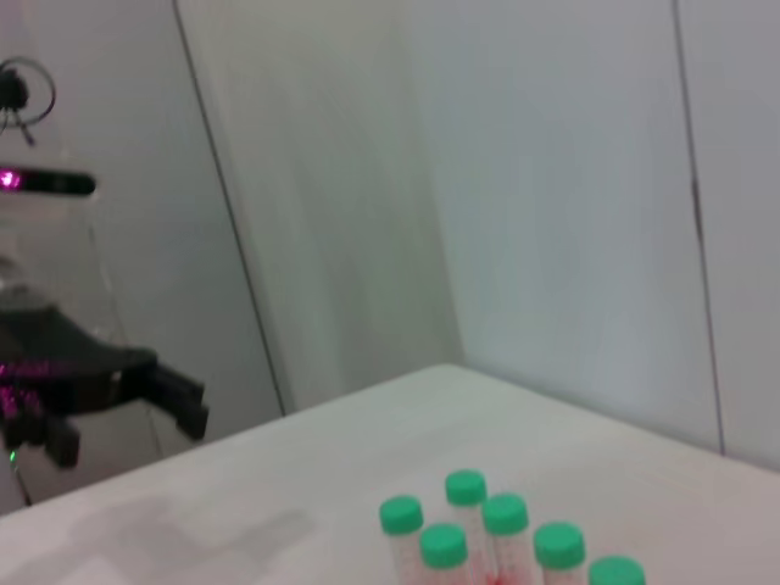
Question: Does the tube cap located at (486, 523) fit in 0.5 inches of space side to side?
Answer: no

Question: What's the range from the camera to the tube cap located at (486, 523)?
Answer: about 39 centimetres

